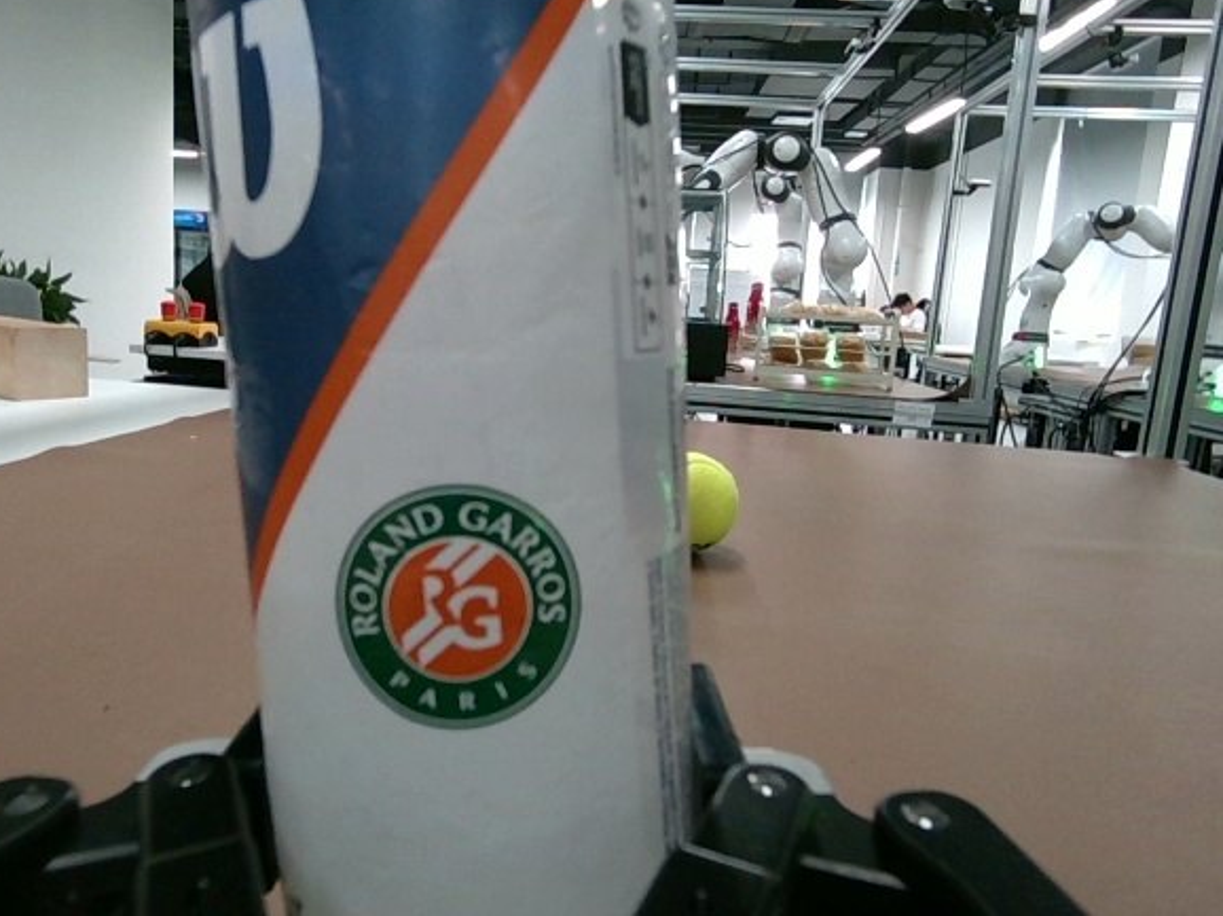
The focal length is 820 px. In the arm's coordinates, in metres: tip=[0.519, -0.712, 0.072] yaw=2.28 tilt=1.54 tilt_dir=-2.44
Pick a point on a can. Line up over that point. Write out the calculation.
Can: at (453, 386)
Spot straight below the gripper: below the picture
Error right in the picture ≈ -0.005 m
Error up in the picture ≈ -0.064 m (as if seen from straight overhead; perspective puts the point's pixel above the landing spot)
Picture right, in the arm's axes = (cos(yaw), sin(yaw)) = (cos(2.28), sin(2.28)) = (-0.651, 0.759)
Picture up, in the arm's axes = (-sin(yaw), cos(yaw)) = (-0.759, -0.651)
Move = error right × picture right + error up × picture up = -0.005 × (-0.651, 0.759) + (-0.064) × (-0.759, -0.651) = (0.052, 0.038) m
Goal = tip + move = (0.519, -0.712) + (0.052, 0.038) = (0.571, -0.674) m
Length of the move = √(0.052² + 0.038²) = 0.064 m
Lined up before the move (within 0.02 m)? 0.064 ≥ 0.02, so no
